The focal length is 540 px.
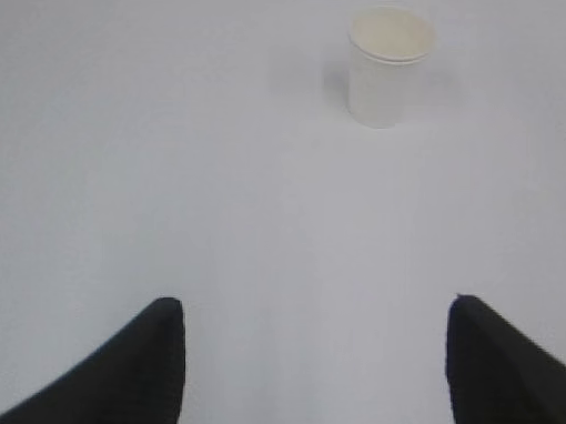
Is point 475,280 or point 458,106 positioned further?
point 458,106

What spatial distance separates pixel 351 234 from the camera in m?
0.43

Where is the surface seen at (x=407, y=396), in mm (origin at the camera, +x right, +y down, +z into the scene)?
(80, 118, 353)

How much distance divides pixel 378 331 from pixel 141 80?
332 mm

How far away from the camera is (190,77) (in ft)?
1.77

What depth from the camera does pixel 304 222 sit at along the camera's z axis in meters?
0.43

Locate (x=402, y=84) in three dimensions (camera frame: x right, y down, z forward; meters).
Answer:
(0.101, -0.108, 0.456)

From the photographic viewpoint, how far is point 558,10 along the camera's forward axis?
2.035ft

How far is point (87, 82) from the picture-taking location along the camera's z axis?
532 mm

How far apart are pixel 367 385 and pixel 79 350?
0.625 feet

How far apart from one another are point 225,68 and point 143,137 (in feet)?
0.39

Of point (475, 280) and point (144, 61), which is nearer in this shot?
point (475, 280)

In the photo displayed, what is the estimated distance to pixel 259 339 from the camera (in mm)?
376

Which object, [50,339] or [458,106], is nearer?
[50,339]

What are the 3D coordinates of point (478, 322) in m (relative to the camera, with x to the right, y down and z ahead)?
(0.036, 0.020, 0.100)

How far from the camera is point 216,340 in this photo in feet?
1.23

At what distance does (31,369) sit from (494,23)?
560 mm

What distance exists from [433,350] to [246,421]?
13.2cm

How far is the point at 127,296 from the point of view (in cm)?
39.4

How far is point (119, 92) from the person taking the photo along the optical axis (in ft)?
1.72

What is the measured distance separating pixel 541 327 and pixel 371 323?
120 millimetres
